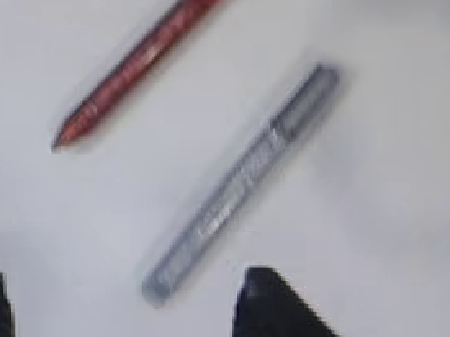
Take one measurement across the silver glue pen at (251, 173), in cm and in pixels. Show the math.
True size ≈ 12.9 cm
Opposite edges: (148, 298), (338, 70)
Apparent size = √((338 - 148)² + (298 - 70)²) = 297 px
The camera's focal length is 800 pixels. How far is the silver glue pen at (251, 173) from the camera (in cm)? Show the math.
Depth = focal length × true size / apparent size = 800 × 12.9 / 297 = 34.7 cm
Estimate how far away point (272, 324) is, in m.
0.098
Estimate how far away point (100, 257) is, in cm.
37.5
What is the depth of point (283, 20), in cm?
35.2
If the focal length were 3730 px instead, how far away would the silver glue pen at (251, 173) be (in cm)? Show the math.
Depth = focal length × true size / apparent size = 3730 × 12.9 / 297 = 162.0 cm
